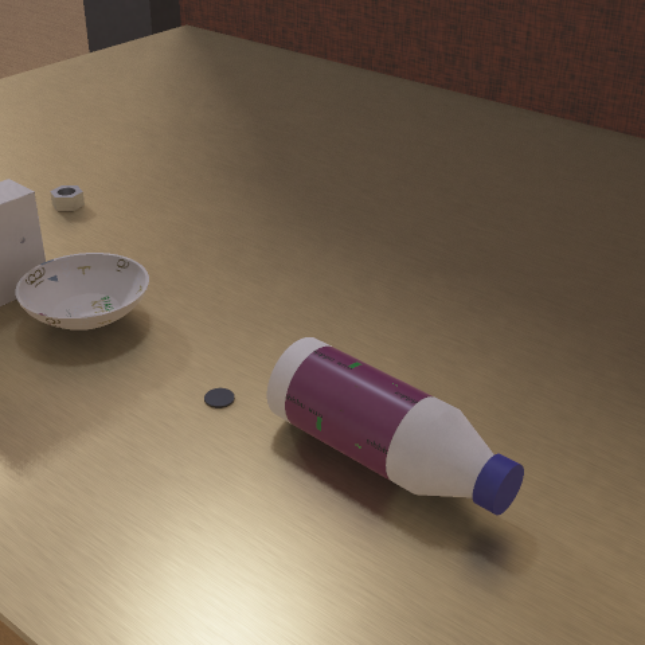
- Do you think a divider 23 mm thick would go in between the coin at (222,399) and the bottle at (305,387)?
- yep
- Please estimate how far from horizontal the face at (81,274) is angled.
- approximately 44°
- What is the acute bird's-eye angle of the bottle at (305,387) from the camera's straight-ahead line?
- approximately 49°
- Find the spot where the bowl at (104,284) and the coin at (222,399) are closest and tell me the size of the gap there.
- approximately 92 mm
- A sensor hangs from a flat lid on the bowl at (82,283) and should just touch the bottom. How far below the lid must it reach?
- approximately 23 mm
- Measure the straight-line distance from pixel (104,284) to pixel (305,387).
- approximately 236 mm
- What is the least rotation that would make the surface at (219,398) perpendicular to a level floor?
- approximately 89°
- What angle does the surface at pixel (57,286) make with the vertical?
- approximately 50°
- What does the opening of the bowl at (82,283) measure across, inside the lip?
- approximately 90 mm
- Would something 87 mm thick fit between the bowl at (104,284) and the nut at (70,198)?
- yep
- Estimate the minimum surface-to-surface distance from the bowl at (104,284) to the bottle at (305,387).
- approximately 144 mm
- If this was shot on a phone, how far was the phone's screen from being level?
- approximately 58°
